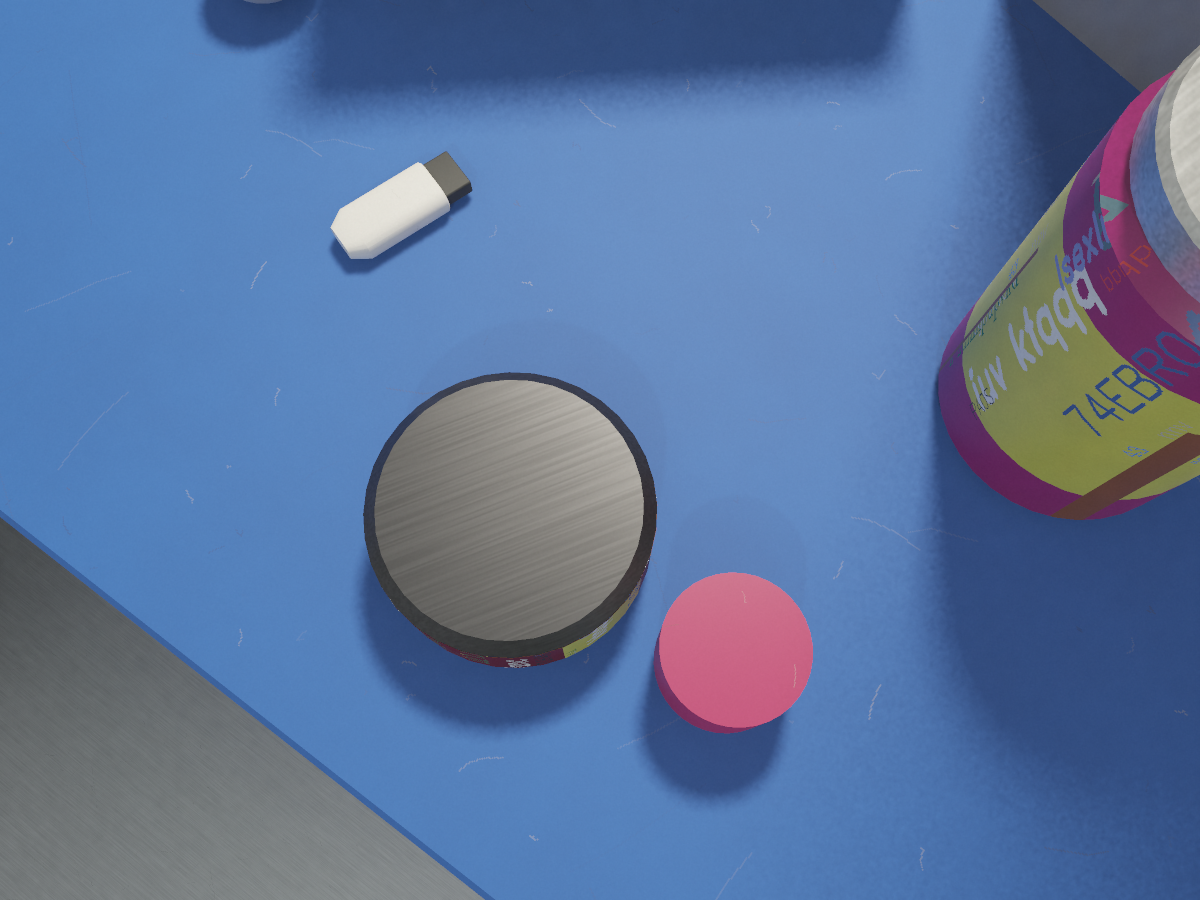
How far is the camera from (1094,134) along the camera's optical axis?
38.3 centimetres

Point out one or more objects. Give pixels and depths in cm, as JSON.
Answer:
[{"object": "plug", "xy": [399, 207], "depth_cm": 36.1}]

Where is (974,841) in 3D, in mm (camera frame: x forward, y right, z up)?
(311, 109, -114)

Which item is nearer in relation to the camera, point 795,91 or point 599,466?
point 599,466

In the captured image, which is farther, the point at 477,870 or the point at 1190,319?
the point at 477,870

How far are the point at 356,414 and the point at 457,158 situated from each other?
3.97 inches

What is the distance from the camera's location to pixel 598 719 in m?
0.321

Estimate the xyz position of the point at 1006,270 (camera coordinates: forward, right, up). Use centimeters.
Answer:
(29.9, 11.4, 5.0)

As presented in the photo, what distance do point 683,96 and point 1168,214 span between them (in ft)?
0.683

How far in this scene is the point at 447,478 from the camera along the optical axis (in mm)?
308

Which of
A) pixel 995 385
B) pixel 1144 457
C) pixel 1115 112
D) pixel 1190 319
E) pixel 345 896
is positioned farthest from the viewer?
pixel 345 896

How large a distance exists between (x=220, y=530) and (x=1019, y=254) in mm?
252

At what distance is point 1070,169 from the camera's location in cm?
37.8

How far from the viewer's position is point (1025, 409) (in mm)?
292

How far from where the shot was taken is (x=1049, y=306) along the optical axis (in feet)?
0.862

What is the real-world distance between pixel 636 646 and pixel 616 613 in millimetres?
27

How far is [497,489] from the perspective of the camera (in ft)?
1.006

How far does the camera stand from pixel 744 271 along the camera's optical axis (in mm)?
366
